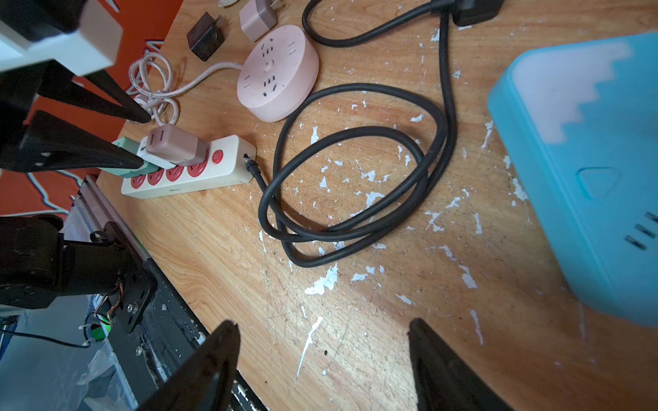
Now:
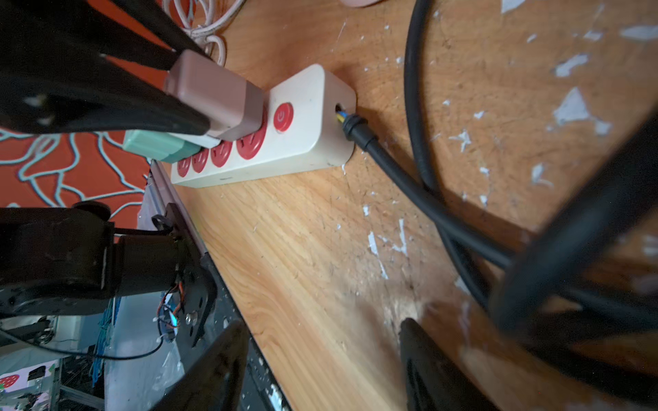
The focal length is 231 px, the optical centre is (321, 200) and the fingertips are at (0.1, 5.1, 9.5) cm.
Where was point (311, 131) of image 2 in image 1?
[231, 164]
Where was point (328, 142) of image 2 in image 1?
[240, 170]
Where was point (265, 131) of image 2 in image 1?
[207, 163]
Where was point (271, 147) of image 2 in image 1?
[209, 170]
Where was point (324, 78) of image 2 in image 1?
[238, 142]
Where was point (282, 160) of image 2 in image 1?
[215, 178]
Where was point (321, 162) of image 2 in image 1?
[237, 180]
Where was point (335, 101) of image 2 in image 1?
[244, 152]
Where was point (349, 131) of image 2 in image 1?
[248, 167]
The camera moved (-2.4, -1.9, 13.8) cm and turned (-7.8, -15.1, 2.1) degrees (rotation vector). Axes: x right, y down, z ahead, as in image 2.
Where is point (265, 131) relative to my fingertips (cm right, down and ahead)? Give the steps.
Same point in image 1: (207, 163)
Lens distortion: small, but non-square pixels can throw off triangulation
Depth: about 14.1 cm
Right of the camera: about -3.4 cm
Down from the camera: about -3.9 cm
From the fingertips = (right, down, depth) - fingertips = (-3.4, -3.9, 14.1) - (0.1, 5.1, 9.5) = (-3.5, -9.0, 4.6) cm
Between the fingers? no
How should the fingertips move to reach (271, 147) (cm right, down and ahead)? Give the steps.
Same point in image 1: (209, 170)
Lens distortion: small, but non-square pixels can throw off triangulation
Depth: about 13.5 cm
Right of the camera: about -2.9 cm
Down from the camera: about -2.9 cm
From the fingertips = (right, down, depth) - fingertips = (-2.9, -2.9, 13.5) - (0.1, 5.1, 9.5) = (-3.0, -8.0, 4.0) cm
Between the fingers? no
